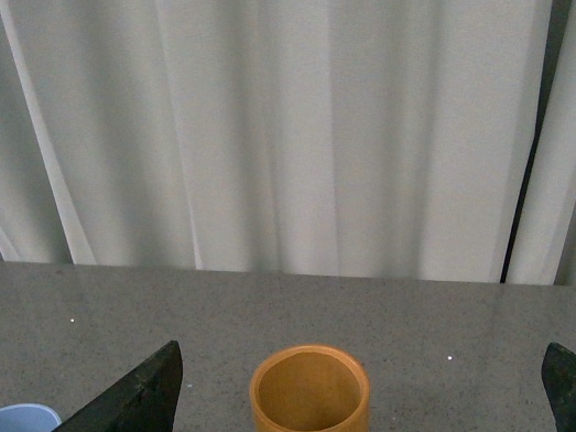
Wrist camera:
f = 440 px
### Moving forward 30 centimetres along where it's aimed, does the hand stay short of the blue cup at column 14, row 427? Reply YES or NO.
NO.

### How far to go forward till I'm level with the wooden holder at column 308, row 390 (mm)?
159 millimetres.

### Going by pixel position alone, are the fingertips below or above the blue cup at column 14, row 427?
Above.

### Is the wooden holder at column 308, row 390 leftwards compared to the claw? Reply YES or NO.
YES.

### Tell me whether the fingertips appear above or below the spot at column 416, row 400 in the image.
Above.

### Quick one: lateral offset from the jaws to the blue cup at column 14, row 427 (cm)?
22 centimetres left.

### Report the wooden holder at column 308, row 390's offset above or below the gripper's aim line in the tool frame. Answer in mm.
183 millimetres down.

